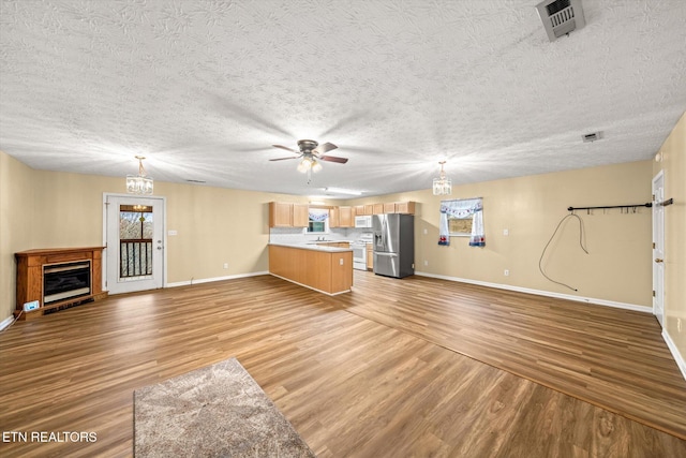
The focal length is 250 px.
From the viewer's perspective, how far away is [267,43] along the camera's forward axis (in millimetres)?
1382

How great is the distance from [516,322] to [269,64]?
4.21 metres

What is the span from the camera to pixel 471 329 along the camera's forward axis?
10.7 ft

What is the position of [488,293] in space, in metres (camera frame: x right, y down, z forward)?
(2.94, 1.30, 4.99)

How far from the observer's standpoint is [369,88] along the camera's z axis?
184 centimetres

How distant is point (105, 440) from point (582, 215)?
21.8 feet

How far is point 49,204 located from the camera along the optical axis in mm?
4453

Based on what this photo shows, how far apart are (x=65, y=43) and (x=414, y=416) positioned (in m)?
3.14

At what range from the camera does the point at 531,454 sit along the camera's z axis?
1487mm

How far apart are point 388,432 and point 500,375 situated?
1.29 metres

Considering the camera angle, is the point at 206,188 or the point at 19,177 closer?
the point at 19,177

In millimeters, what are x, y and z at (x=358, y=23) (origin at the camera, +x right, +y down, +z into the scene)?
(79, -1043, 1250)

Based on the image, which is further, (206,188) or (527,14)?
(206,188)

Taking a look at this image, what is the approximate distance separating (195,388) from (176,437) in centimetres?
50

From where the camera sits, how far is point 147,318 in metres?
3.69

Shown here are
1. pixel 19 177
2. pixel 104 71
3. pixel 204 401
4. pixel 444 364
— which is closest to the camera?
pixel 104 71

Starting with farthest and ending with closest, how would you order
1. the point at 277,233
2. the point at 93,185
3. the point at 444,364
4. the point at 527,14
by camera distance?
the point at 277,233 → the point at 93,185 → the point at 444,364 → the point at 527,14

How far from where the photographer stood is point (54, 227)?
448cm

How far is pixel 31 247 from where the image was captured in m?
4.16

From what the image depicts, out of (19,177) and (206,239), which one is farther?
(206,239)

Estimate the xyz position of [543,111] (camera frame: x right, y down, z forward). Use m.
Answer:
(1.80, -1.05, 2.21)

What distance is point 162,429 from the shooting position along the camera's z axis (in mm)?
1676

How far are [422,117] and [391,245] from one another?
455 centimetres
